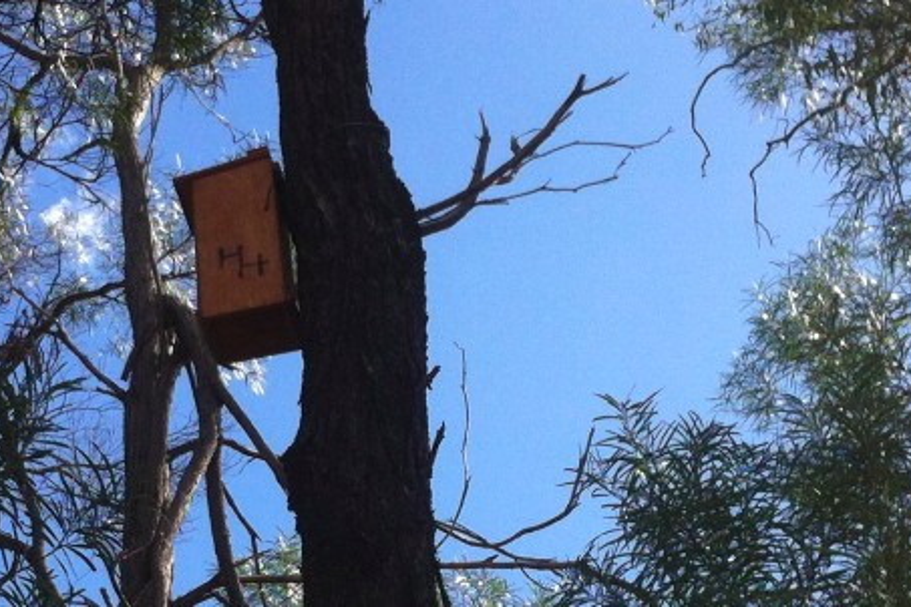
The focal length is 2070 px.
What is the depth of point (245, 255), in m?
3.354
